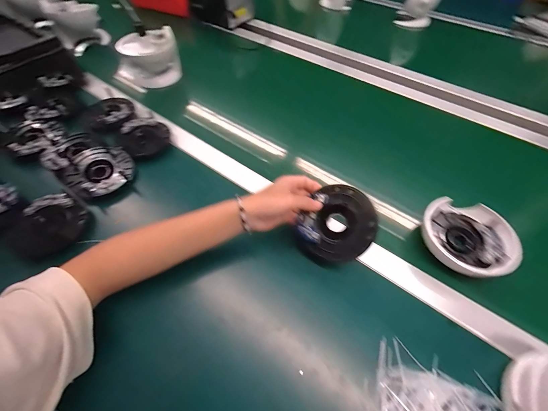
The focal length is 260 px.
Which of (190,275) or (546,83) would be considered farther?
(546,83)

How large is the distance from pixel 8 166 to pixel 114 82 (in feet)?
1.252

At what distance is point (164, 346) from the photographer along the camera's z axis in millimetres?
346

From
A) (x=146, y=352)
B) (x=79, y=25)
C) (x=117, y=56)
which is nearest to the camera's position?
(x=146, y=352)

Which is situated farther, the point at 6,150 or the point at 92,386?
the point at 6,150

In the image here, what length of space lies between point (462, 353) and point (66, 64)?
3.299 ft

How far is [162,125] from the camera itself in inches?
20.37

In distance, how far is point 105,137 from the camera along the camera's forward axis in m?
0.508

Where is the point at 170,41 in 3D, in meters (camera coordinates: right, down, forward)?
(-0.232, -0.370, 0.578)

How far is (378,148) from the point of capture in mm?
960

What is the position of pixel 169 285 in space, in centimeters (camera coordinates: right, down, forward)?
(-15.0, 11.5, 36.7)

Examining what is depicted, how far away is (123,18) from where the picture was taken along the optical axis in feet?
2.405

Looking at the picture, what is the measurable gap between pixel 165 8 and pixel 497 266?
1.093m

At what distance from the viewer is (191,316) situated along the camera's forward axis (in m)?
0.367

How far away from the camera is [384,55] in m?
1.001

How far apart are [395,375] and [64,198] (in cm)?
51.5

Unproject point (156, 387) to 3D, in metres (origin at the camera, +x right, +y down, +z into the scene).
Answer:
(-0.150, 0.233, 0.328)

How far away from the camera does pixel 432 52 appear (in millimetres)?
935

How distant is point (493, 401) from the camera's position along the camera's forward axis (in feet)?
0.910

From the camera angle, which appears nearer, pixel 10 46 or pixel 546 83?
pixel 10 46

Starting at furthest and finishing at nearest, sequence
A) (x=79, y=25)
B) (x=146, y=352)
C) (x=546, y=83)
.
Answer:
(x=546, y=83) → (x=79, y=25) → (x=146, y=352)

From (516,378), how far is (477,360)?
35 millimetres

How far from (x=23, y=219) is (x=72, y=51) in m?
0.660
